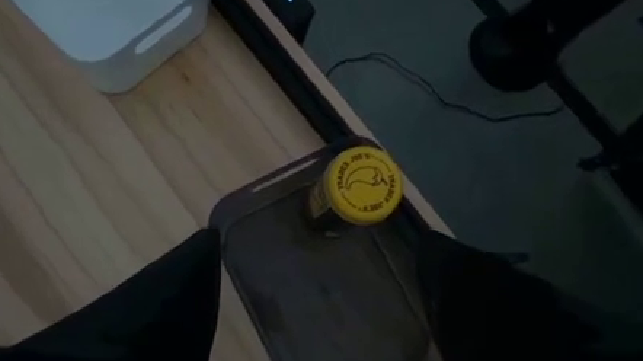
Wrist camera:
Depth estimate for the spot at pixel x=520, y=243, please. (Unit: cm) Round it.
137 cm.
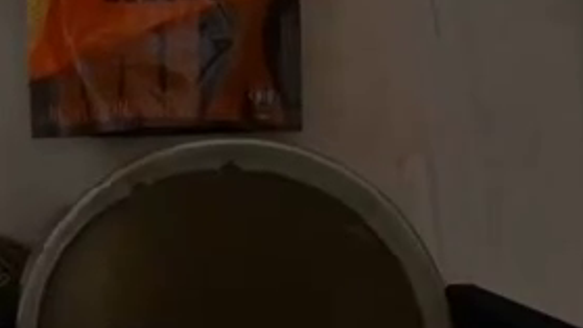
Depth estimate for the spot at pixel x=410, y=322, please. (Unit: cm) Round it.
10 cm.
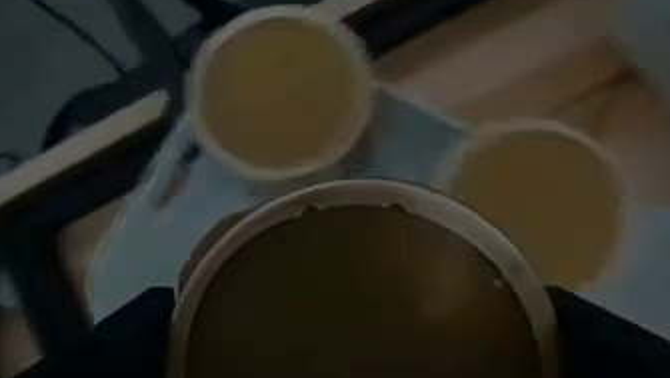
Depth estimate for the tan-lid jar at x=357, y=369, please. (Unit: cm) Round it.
10 cm.
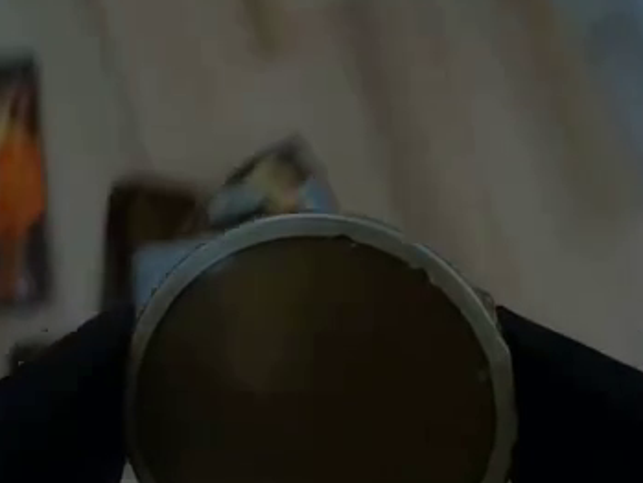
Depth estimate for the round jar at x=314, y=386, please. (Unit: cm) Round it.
9 cm.
